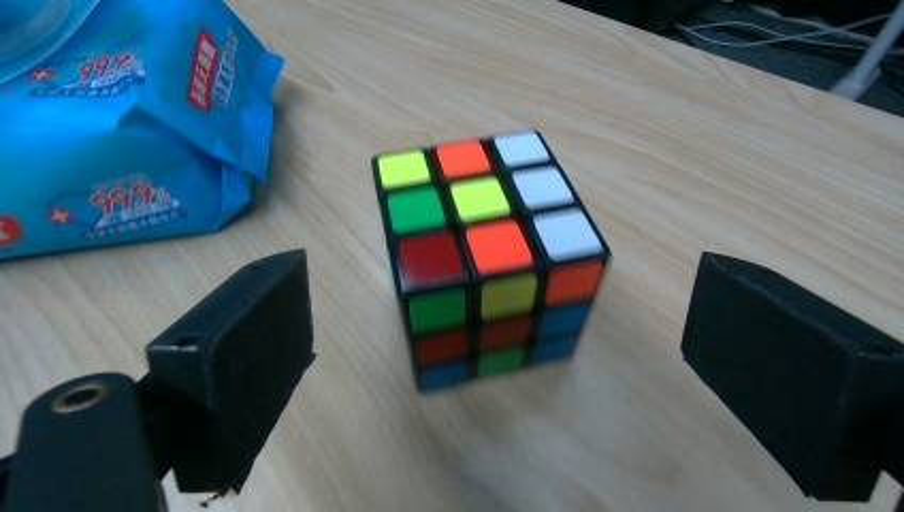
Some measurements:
Can you estimate how wide the cube seen at column 485, row 250 actually is? Give it in mm. No need to be exact. Answer in JSON. -> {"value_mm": 54}
the wipe pack seen at column 116, row 129 vs the cube seen at column 485, row 250, which is further away
Answer in JSON. -> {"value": "wipe pack"}
